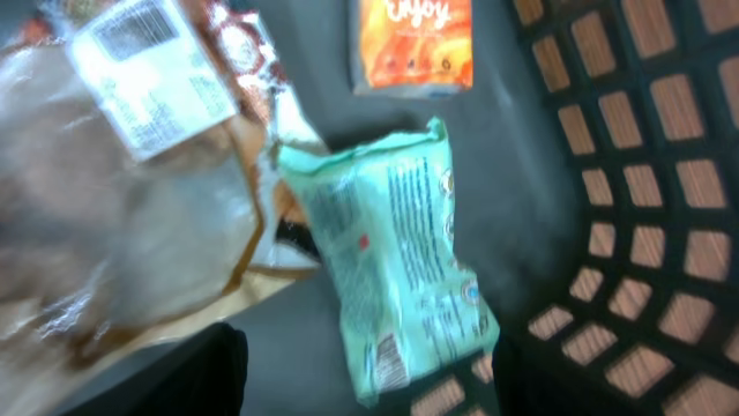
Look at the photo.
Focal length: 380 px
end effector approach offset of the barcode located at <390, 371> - 5.2 cm
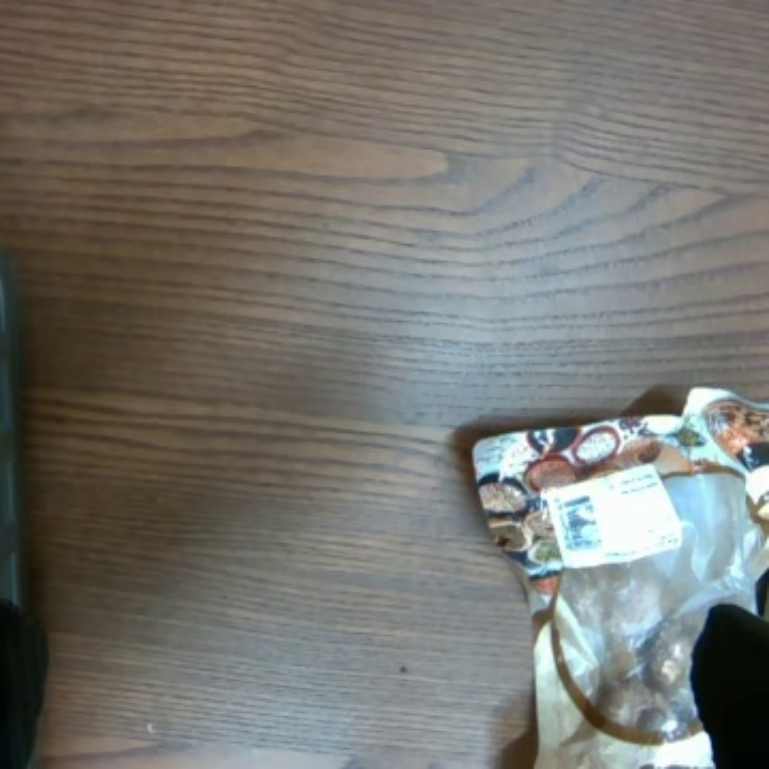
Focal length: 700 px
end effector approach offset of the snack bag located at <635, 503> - 16.7 cm
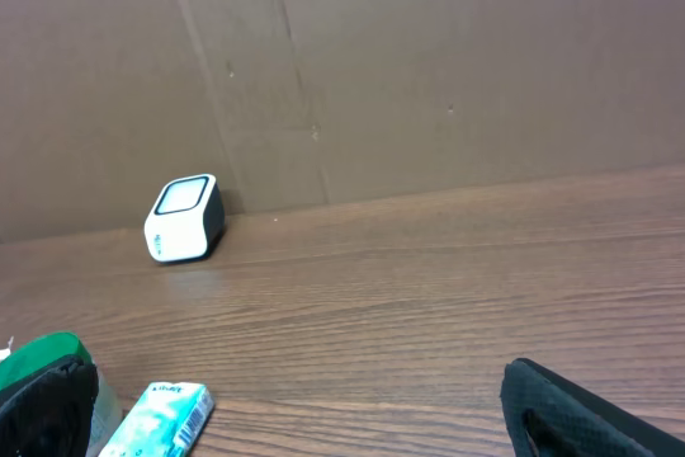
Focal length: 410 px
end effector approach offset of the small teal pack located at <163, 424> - 13.7 cm
